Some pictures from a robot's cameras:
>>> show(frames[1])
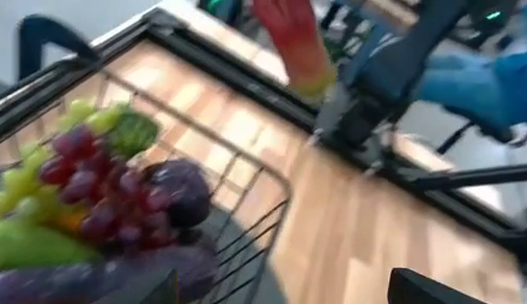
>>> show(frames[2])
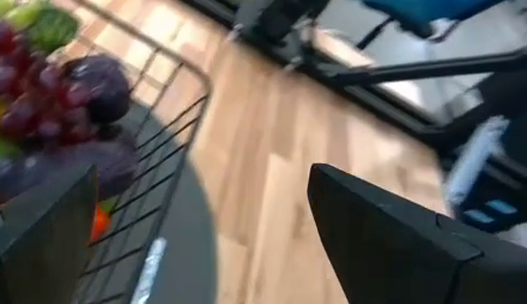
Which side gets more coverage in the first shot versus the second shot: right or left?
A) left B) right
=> A) left
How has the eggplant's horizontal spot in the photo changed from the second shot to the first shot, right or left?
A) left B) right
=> B) right
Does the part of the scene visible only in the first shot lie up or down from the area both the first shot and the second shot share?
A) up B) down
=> A) up
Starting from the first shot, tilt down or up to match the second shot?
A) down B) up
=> A) down
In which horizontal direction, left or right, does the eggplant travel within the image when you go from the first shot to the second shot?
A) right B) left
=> B) left
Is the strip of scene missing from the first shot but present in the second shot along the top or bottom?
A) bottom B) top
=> A) bottom
